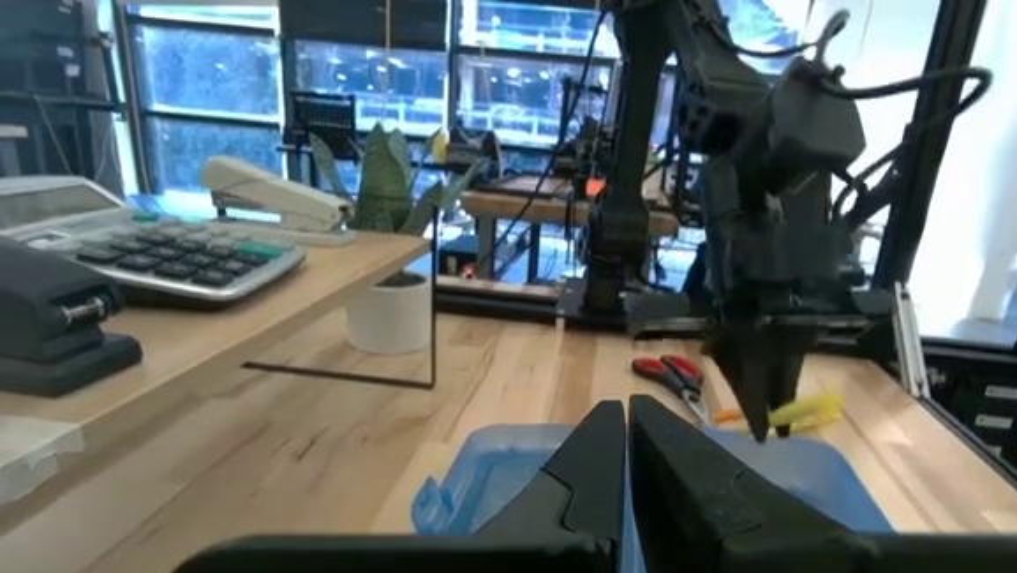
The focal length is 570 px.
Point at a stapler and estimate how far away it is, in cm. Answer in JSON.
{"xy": [60, 353], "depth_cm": 19.6}
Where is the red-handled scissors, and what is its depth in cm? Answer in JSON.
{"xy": [672, 369], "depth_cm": 63.4}
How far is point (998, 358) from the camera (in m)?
0.75
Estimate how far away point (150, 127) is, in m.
4.14
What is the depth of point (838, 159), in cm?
34.2
